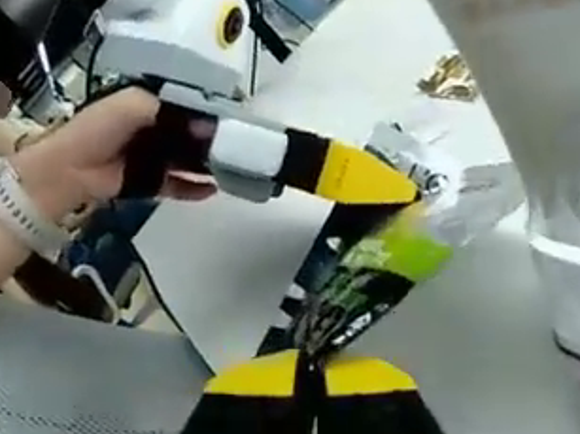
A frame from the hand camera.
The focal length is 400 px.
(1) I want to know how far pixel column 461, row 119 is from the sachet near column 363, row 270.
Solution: 16.6 centimeters
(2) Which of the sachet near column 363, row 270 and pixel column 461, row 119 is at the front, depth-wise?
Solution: The sachet near column 363, row 270
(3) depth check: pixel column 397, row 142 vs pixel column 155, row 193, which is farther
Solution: Pixel column 155, row 193
